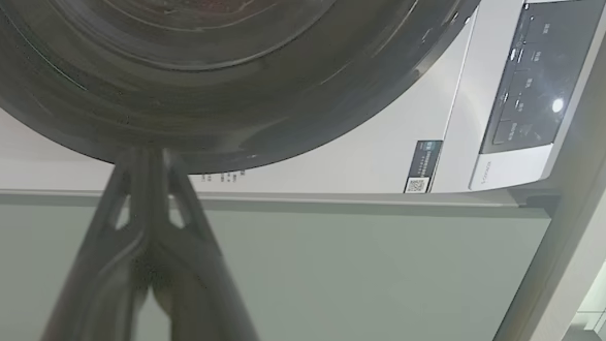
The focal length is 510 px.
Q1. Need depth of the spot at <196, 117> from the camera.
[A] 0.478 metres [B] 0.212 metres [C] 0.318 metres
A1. [A] 0.478 metres

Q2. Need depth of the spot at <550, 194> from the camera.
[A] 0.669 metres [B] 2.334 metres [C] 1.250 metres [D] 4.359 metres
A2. [A] 0.669 metres

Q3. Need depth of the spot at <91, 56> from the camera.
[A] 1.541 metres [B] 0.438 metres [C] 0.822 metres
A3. [B] 0.438 metres

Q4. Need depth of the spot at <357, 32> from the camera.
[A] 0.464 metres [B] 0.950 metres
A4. [A] 0.464 metres

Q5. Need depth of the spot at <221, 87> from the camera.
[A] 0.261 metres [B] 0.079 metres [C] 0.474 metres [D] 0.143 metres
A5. [C] 0.474 metres

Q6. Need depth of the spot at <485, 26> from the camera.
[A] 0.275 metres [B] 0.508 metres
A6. [B] 0.508 metres

